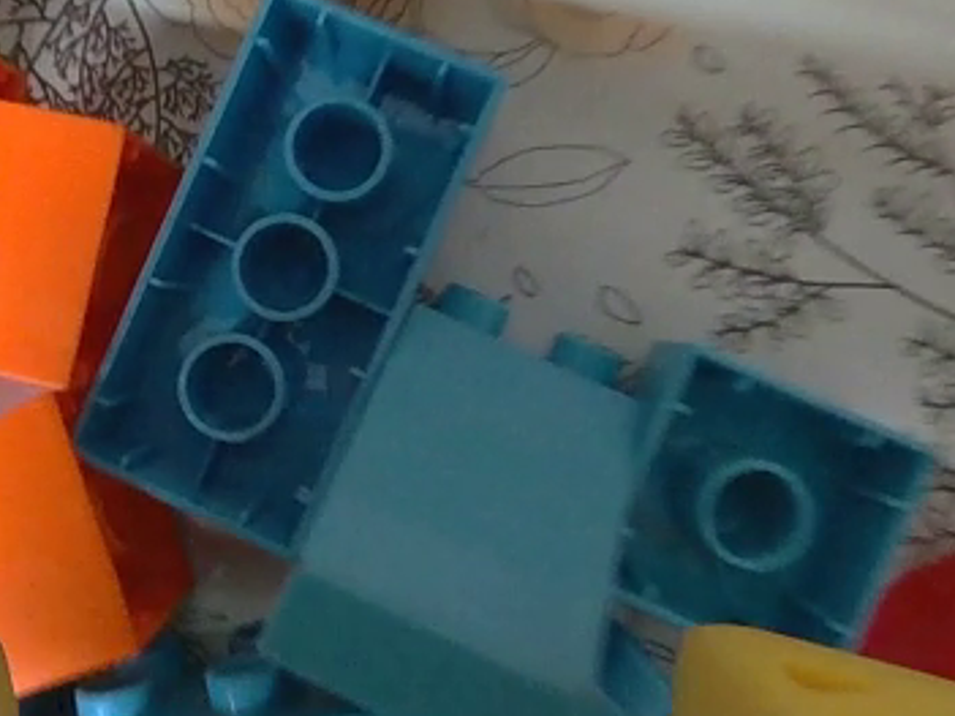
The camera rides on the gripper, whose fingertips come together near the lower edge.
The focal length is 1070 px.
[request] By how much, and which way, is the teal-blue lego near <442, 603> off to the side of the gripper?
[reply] right 0.4 inches
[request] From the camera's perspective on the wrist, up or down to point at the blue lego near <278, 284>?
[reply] up
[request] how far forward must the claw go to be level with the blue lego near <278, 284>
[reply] approximately 2.0 inches
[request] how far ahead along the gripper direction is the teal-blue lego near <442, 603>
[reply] approximately 0.5 inches
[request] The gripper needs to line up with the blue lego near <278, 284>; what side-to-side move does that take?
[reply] left 0.3 inches
